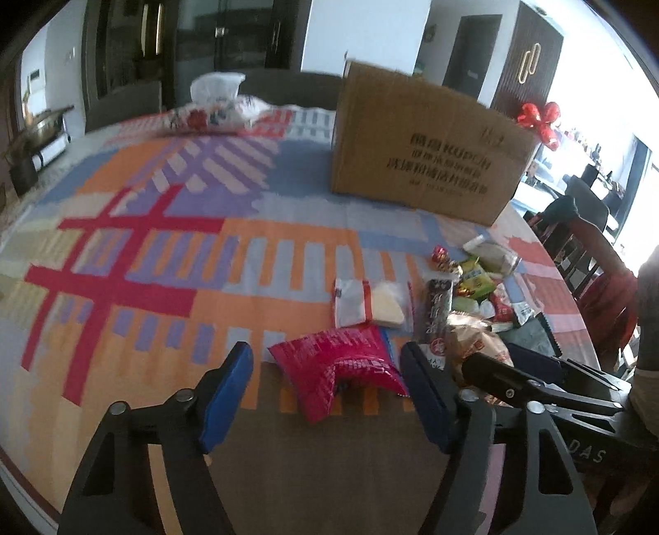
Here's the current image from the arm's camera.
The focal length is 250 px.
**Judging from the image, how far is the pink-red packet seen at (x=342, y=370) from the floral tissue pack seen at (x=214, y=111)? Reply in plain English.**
Roughly 45.2 cm in a straight line.

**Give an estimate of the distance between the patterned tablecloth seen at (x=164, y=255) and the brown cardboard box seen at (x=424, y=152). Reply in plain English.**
Somewhere around 26.6 cm.

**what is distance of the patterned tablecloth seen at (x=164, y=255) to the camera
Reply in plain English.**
18.6 cm, roughly.

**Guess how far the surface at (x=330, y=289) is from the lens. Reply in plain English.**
19.0 cm from the camera.

